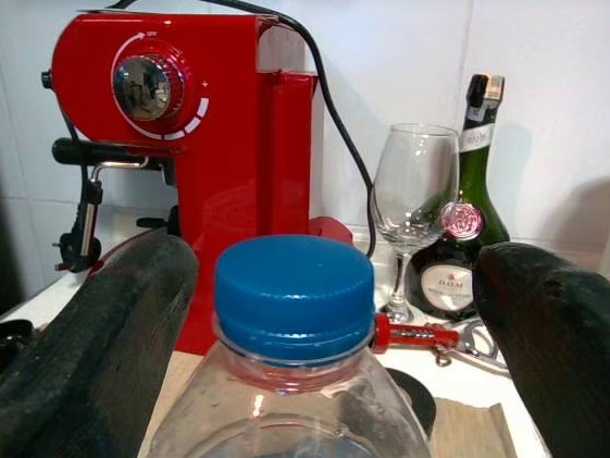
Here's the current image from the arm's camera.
Report the depth value at the spot at pixel (564,371).
A) 0.15 m
B) 0.02 m
C) 0.03 m
D) 0.07 m
Answer:
D
camera to the spot at pixel (15,349) distance pls
A) 0.37 m
B) 0.22 m
Answer:
A
am i right that the spot at pixel (524,354) is further from camera than the spot at pixel (511,58)
A) Yes
B) No
Answer:
B
Depth ordering question: the spot at pixel (306,215) in front of the spot at pixel (496,44) relative to the camera?
A) No
B) Yes
Answer:
B
How far off is the spot at pixel (496,106) from whoever took this picture?
A) 0.21 m
B) 0.41 m
C) 0.81 m
Answer:
B
